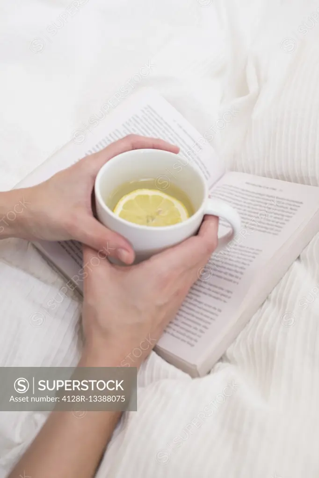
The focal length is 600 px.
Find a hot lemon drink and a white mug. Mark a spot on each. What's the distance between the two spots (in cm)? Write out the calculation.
Hot lemon drink: pixel (150, 203), depth ≈ 49.0 cm
White mug: pixel (163, 178), depth ≈ 50.0 cm
Difference in the image plane ≈ 2.5 cm
Depth difference = 50.0 - 49.0 = 1.0 cm
Distance = √(difference in the image plane² + depth difference²) = √(2.5² + 1.0²) = 2.7 cm
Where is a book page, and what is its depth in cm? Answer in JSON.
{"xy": [113, 130], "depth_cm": 57.8}
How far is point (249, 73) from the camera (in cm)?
64.5
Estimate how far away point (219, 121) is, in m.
0.638
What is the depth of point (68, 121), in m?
0.624
